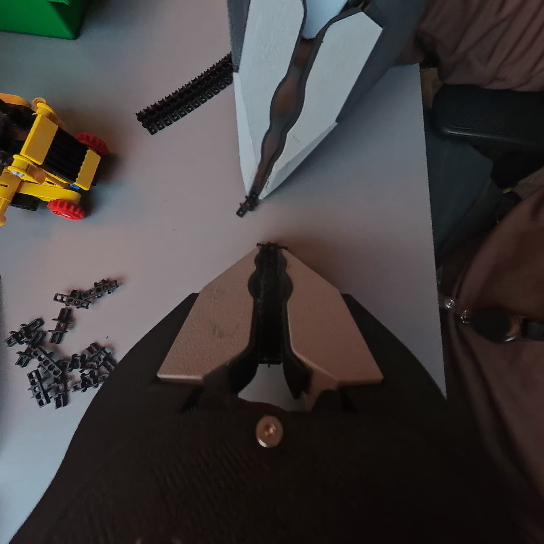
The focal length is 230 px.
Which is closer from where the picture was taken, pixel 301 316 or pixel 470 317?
pixel 301 316

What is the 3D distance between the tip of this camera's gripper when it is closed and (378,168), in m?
0.105

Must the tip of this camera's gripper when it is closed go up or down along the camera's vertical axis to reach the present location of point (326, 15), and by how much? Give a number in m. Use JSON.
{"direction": "up", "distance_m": 0.118}

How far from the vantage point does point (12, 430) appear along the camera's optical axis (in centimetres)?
12.9

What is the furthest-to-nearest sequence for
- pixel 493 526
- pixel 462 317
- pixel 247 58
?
pixel 462 317, pixel 247 58, pixel 493 526

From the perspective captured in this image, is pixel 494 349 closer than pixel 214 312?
No

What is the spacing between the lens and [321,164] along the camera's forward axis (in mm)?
172

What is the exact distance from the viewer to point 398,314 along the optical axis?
0.500ft

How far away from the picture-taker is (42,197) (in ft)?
0.471

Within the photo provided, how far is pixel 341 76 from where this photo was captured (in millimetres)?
118

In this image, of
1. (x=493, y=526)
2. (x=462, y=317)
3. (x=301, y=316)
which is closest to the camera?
(x=493, y=526)

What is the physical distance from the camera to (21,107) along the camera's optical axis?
0.389ft

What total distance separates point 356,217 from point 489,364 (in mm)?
176

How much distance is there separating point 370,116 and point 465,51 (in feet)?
0.393

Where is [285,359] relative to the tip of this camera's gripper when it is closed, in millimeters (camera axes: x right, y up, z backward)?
(5, -44, 77)

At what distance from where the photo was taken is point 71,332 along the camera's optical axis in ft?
0.462

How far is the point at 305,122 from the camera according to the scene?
12.8 centimetres

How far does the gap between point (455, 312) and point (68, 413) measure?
316 mm

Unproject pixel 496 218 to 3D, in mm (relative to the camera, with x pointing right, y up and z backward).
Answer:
(292, 69, -296)

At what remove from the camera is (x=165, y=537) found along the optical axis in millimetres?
37

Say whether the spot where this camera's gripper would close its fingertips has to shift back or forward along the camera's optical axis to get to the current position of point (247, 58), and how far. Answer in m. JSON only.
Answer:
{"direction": "back", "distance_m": 0.040}

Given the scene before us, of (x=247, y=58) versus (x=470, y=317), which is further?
(x=470, y=317)

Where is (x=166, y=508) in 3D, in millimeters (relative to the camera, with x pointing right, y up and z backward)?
(-18, -41, -40)

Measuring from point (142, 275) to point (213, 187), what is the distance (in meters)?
0.078

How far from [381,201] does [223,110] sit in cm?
14.0

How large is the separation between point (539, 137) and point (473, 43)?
130mm

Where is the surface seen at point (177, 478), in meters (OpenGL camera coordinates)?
(-0.018, -0.039, -0.043)
